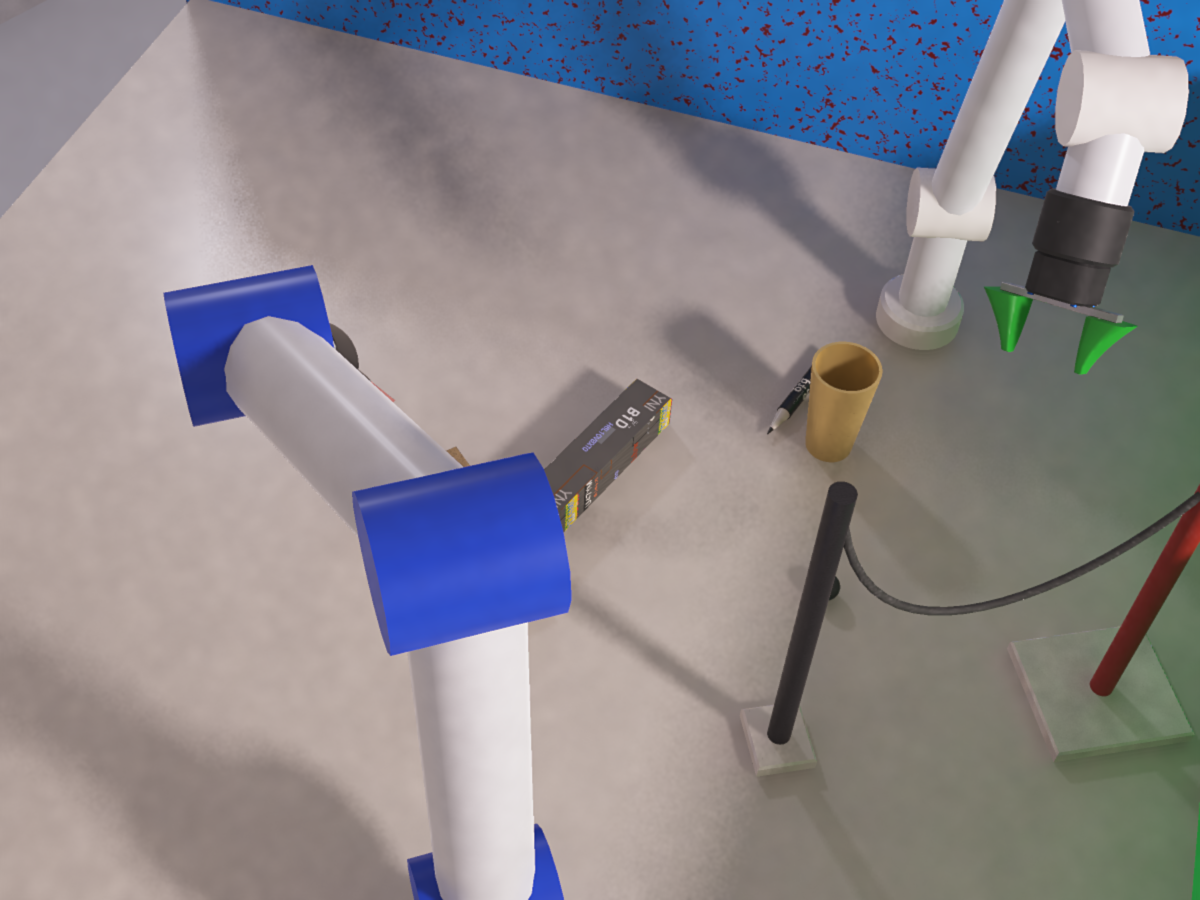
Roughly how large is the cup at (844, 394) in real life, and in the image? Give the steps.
Real size ≈ 12.1 cm
Endpoints: (838, 461), (849, 342)
Size in pixels = √((849 - 838)² + (461 - 342)²) = 120 px
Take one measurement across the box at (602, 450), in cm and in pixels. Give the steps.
Real size ≈ 5.3 cm
Endpoints: (583, 432), (622, 470)
Size in pixels = √((622 - 583)² + (470 - 432)²) = 54 px
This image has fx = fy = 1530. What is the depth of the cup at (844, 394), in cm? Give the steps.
Distance = focal length · real size / size in pixels = 1530 · 12.1 / 120 = 154.3 cm
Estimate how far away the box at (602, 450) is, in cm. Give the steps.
Distance = focal length · real size / size in pixels = 1530 · 5.3 / 54 = 150.2 cm
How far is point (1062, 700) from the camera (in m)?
1.340
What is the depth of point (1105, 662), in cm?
131.5
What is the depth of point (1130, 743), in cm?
131.7
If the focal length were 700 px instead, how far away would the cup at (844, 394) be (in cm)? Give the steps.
Distance = focal length · real size / size in pixels = 700 · 12.1 / 120 = 70.6 cm
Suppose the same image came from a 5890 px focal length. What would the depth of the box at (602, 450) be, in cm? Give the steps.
Distance = focal length · real size / size in pixels = 5890 · 5.3 / 54 = 578.1 cm
